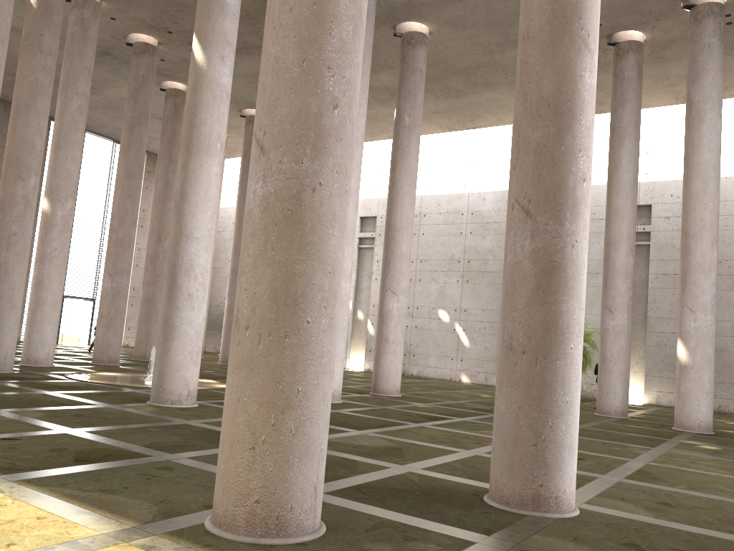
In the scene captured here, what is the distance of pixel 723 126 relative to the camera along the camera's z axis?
74.4 feet

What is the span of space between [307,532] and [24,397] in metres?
7.95

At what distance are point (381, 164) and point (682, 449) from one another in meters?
21.7

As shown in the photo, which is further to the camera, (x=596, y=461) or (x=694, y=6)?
(x=694, y=6)

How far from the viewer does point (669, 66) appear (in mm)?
19387

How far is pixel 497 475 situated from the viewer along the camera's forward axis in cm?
596

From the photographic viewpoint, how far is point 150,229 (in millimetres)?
23681

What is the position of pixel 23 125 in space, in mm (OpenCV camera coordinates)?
(-7945, -3471, 14695)

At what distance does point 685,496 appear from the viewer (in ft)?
23.4

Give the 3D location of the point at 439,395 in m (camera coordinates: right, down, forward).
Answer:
(2.13, 3.54, 18.75)

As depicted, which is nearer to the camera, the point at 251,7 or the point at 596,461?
the point at 596,461

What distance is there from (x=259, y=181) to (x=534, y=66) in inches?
126

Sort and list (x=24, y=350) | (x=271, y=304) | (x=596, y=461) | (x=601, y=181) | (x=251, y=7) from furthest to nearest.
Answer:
(x=601, y=181), (x=251, y=7), (x=24, y=350), (x=596, y=461), (x=271, y=304)

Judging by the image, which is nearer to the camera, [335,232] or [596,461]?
[335,232]

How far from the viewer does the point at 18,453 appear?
635 centimetres

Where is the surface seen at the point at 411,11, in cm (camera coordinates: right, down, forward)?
(123, -726, 1748)

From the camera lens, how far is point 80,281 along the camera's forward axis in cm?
3134

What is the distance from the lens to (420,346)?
28.2 metres

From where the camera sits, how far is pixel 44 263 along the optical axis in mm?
17029

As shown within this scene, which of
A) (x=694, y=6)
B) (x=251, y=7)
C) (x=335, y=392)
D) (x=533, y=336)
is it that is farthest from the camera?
(x=251, y=7)

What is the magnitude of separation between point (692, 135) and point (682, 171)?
8.78 metres

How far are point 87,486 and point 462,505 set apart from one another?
329 centimetres

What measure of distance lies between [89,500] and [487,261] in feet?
76.4
